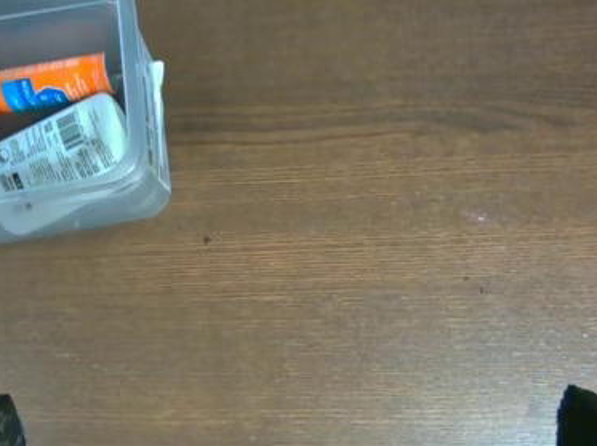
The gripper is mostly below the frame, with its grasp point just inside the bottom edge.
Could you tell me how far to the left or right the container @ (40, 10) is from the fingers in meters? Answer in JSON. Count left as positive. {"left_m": 0.137}
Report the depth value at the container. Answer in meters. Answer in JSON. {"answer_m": 0.306}
